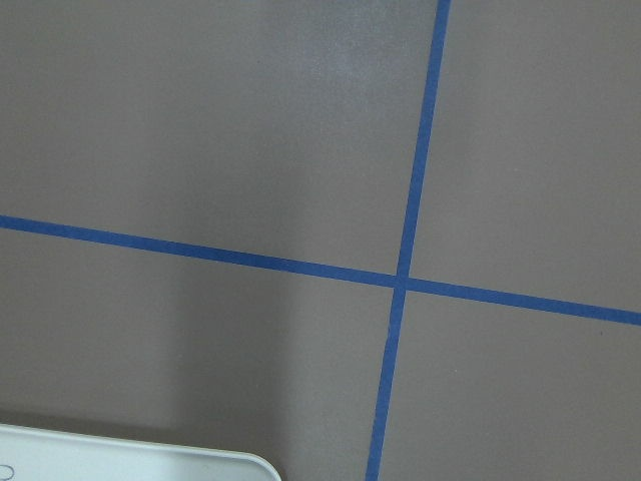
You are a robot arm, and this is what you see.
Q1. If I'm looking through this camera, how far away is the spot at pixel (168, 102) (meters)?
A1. approx. 0.375 meters

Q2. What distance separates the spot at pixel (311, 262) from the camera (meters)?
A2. approx. 0.372 meters

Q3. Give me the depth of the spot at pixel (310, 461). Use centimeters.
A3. approx. 36.9 centimeters

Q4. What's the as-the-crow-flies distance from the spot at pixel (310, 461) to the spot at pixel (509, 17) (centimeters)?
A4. approx. 39.2 centimeters

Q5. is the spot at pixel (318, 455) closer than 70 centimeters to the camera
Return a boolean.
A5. true

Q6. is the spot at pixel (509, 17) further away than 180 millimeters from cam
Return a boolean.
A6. true

